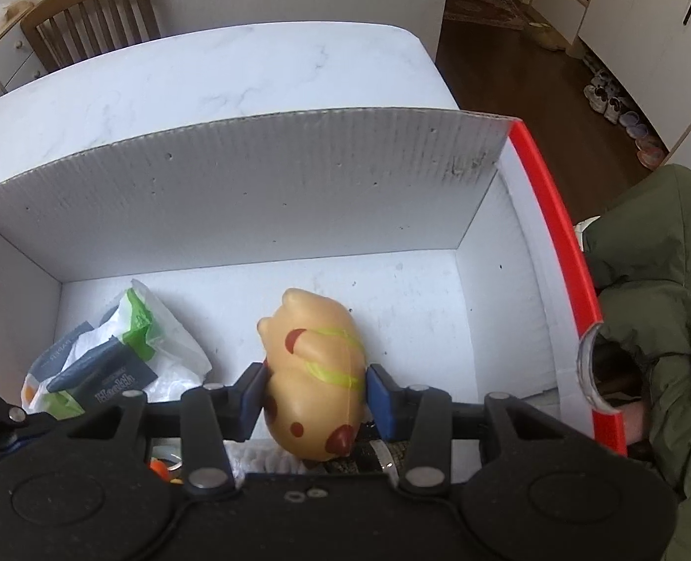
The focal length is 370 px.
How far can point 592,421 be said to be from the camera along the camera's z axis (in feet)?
0.293

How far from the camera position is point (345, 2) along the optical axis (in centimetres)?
87.3

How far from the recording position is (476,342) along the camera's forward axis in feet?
0.639

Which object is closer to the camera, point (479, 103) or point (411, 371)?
point (411, 371)

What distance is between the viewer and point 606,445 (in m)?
0.082

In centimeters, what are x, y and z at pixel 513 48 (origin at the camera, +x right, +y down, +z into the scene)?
(101.3, -135.7, 168.0)

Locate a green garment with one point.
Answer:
(662, 295)

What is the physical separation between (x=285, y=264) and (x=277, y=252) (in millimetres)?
12

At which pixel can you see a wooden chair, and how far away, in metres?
(89, 13), 0.679 metres

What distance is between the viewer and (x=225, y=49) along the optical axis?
1.077 feet

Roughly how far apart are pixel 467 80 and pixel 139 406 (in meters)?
1.819

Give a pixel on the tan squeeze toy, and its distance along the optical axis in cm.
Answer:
[314, 379], 12.6 cm

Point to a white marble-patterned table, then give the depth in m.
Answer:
(208, 72), 0.309 m

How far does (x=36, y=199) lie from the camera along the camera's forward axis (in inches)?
5.24

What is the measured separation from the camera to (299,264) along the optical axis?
0.218 m

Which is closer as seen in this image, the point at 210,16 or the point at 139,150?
the point at 139,150

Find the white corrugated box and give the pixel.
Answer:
(237, 186)

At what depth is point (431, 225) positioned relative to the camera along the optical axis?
198 mm

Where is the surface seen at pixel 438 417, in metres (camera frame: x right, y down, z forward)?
(0.023, 0.033, 0.082)

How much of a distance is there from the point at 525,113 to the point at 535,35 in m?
0.939

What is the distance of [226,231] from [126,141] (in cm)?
7.5
